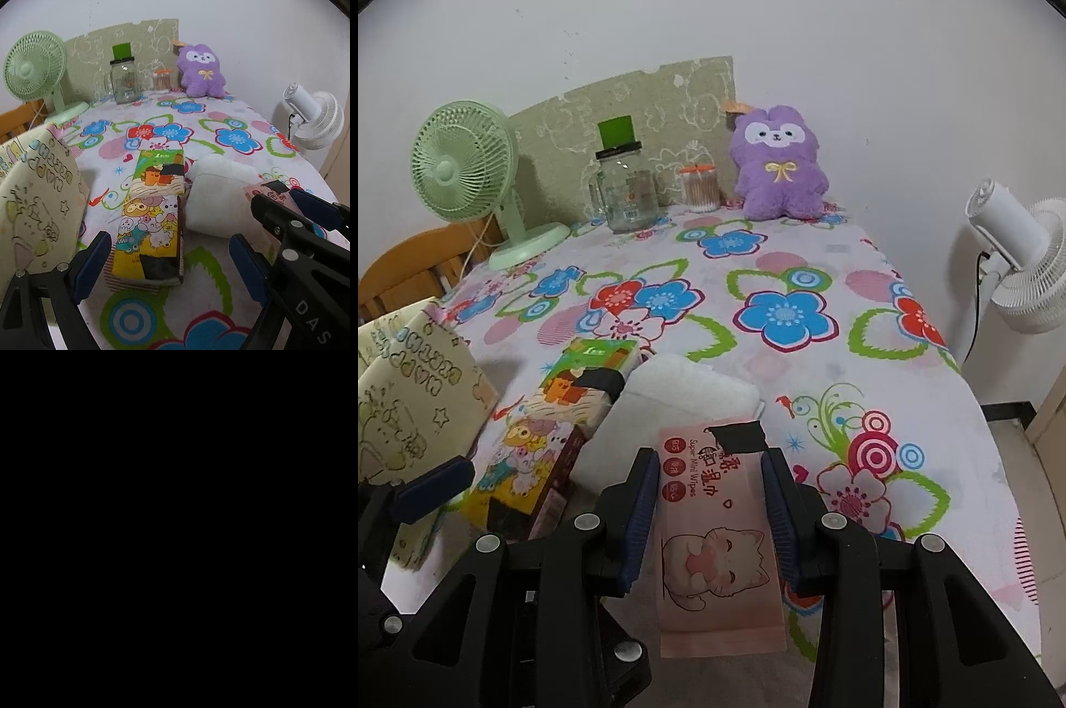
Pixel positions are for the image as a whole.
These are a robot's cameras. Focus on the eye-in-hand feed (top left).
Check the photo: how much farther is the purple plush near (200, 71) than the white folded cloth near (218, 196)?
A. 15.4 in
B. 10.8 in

B

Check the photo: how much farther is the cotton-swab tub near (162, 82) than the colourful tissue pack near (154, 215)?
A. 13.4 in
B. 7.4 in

A

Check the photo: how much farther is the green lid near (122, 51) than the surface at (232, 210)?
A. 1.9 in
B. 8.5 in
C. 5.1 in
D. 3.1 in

B

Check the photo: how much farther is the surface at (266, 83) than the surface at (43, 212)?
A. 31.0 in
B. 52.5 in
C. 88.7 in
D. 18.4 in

D

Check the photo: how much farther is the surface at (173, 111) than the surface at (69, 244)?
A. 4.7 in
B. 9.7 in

B

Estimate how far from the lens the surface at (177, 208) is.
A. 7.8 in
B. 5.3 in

B

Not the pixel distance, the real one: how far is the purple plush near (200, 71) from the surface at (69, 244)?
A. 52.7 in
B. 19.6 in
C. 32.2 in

B

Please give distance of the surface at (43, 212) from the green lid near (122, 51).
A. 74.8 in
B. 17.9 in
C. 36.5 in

B

